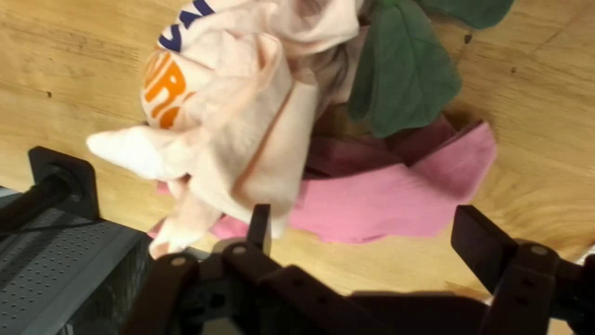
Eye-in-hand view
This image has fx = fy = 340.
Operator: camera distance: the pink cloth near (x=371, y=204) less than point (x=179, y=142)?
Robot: no
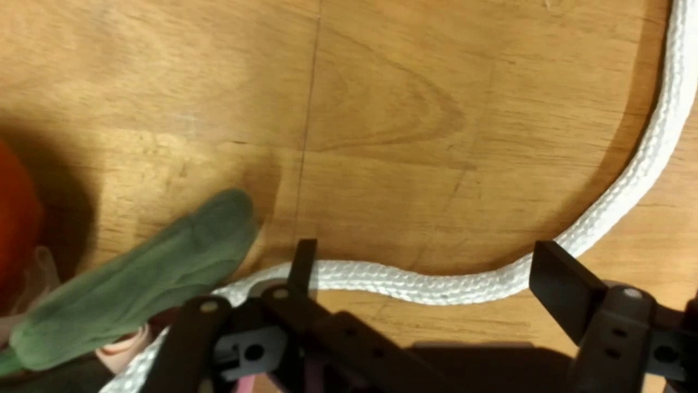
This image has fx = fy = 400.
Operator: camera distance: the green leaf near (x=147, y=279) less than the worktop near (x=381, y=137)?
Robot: yes
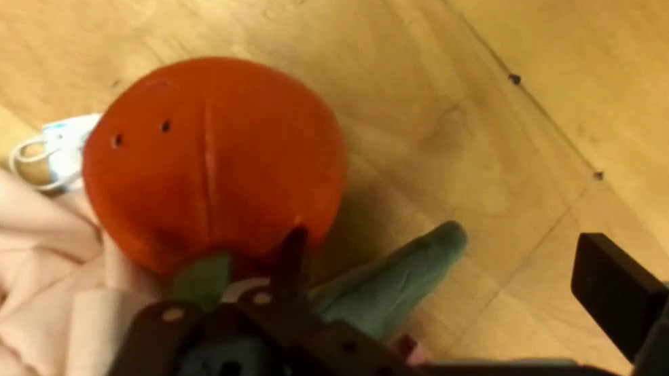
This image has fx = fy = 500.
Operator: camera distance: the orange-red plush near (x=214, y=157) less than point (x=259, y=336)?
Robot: no
